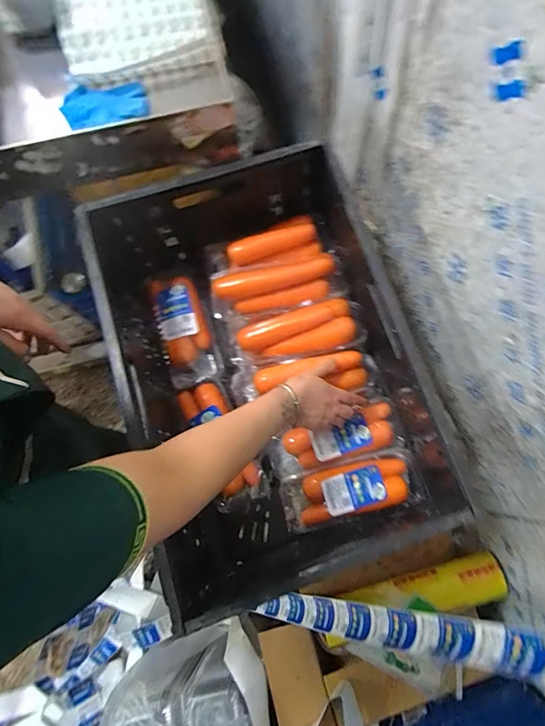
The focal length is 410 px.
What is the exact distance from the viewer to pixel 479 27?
40.7 centimetres

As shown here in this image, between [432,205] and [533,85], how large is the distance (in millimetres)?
251

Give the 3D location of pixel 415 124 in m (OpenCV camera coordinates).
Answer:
(0.209, -0.337, 0.580)

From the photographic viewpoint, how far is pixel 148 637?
42.93 inches

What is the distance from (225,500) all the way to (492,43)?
681 millimetres

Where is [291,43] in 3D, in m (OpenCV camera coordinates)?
(0.060, -0.783, 1.056)

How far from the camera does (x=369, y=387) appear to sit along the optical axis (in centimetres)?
71.6

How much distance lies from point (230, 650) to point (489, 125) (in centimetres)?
107.1

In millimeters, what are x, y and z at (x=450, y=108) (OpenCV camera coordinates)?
(221, -308, 491)

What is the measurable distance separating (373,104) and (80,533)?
749 millimetres

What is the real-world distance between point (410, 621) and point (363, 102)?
0.859m

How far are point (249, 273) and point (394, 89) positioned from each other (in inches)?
14.02

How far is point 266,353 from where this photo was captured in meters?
0.698

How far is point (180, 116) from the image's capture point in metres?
0.584

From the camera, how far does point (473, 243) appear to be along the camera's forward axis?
51.2 cm

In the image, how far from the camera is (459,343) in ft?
2.022

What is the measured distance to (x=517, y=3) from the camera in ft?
1.142

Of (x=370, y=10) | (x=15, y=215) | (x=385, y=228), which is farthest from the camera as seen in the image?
(x=15, y=215)

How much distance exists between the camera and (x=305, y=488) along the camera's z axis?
66.8cm

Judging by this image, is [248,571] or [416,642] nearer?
[416,642]

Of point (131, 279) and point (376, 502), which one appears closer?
point (376, 502)

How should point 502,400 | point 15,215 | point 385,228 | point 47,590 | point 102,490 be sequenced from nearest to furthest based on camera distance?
point 47,590 → point 102,490 → point 502,400 → point 385,228 → point 15,215
